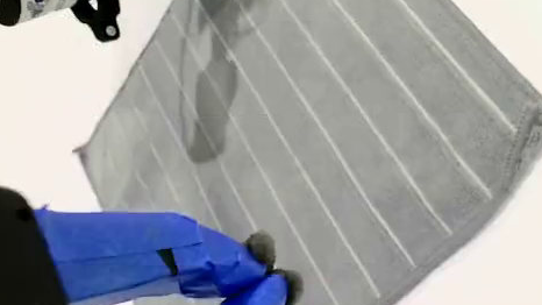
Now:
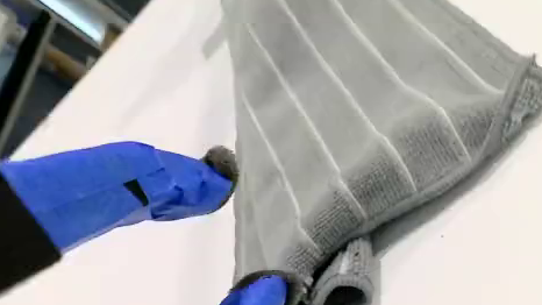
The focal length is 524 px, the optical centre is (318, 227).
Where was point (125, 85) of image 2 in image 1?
[71, 70]
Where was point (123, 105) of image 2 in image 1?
[79, 93]
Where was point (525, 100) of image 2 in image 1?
moved
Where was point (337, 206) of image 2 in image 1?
moved
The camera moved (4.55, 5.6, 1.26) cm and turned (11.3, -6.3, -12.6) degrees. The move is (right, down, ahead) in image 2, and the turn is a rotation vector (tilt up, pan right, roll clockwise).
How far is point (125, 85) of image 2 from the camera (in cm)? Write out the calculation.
In image 1: (71, 70)
Lens distortion: small
With the camera's turn undone = (71, 70) rotated by (-11.3, 6.3, 12.6) degrees = (173, 142)
Shift in y = 142 - 85 = 57 px
Pixels from centre = 142 - 227 = -85 px
Depth = (focal length × move down - pixels from centre × move ahead) / shift = (524 × 5.6 - (-85) × 1.26) / 57 = (2934.4 - (-107.1)) / 57 = 3041.5 / 57 = 53.4 cm
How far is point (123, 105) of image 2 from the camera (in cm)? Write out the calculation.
In image 1: (79, 93)
Lens distortion: small
With the camera's turn undone = (79, 93) rotated by (-11.3, 6.3, 12.6) degrees = (174, 163)
Shift in y = 163 - 105 = 58 px
Pixels from centre = 163 - 227 = -64 px
Depth = (focal length × move down - pixels from centre × move ahead) / shift = (524 × 5.6 - (-64) × 1.26) / 58 = (2934.4 - (-80.64)) / 58 = 3015.04 / 58 = 52.0 cm
